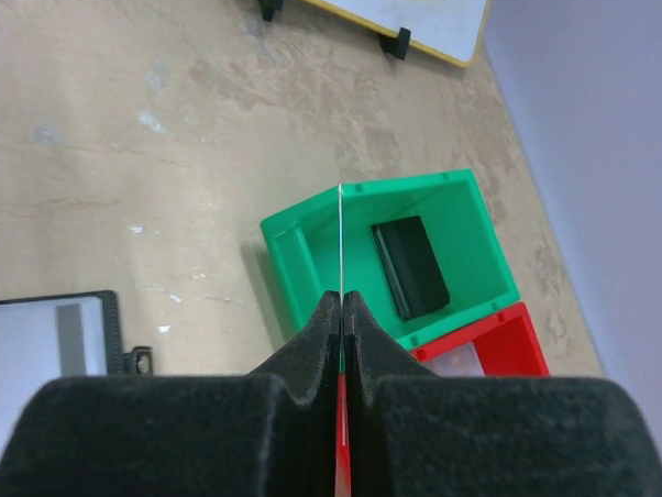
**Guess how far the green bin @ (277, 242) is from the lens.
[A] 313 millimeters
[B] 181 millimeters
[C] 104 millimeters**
A

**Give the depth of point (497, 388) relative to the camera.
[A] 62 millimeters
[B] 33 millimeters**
B

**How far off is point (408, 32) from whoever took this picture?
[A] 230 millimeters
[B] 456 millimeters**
B

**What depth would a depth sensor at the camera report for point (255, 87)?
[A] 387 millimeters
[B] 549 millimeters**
A

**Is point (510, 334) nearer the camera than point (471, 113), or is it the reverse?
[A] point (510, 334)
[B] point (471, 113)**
A

